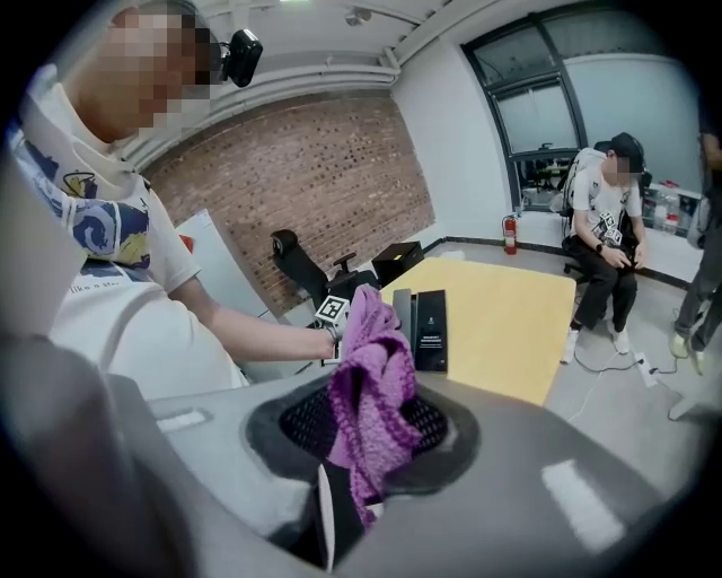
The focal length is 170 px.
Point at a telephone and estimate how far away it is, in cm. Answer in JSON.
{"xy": [430, 331], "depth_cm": 33.7}
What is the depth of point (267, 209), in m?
1.428
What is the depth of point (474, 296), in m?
0.450
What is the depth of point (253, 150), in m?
1.188
